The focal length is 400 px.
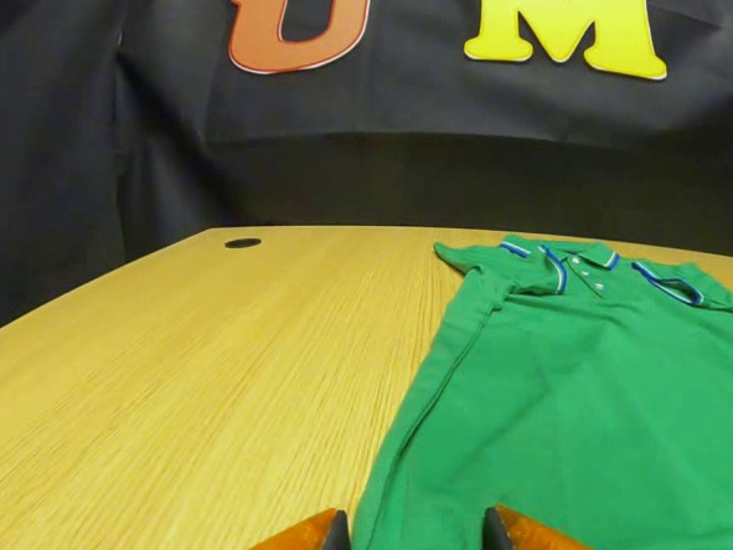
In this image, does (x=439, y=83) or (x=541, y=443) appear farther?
(x=439, y=83)

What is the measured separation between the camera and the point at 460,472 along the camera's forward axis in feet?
0.47

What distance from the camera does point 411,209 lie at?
65.3 cm

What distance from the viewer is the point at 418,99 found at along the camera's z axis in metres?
0.60

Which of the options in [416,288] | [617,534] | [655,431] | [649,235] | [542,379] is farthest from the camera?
[649,235]

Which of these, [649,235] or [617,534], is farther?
[649,235]

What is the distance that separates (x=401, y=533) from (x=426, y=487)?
0.089ft

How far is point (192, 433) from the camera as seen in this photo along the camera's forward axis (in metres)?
0.17

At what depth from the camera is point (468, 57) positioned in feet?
1.82

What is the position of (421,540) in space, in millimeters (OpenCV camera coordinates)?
(15, 105, 110)

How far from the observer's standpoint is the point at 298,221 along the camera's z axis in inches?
28.15

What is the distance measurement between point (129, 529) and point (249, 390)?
0.376ft

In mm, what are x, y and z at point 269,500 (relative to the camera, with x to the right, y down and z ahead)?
(-44, 99, 132)

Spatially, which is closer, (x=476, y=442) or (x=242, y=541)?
(x=242, y=541)

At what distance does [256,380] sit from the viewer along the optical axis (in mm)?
223

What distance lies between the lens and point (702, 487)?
0.10 m

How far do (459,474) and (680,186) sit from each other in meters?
0.66

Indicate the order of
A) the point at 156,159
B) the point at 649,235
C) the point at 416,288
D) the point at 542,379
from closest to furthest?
1. the point at 542,379
2. the point at 416,288
3. the point at 649,235
4. the point at 156,159

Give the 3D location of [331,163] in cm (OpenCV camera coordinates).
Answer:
(-6.5, -22.0, 66.7)

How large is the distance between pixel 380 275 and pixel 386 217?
29.3 cm

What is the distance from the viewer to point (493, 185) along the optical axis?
1.985 ft

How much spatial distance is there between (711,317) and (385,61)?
630mm

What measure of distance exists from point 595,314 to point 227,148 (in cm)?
70.4
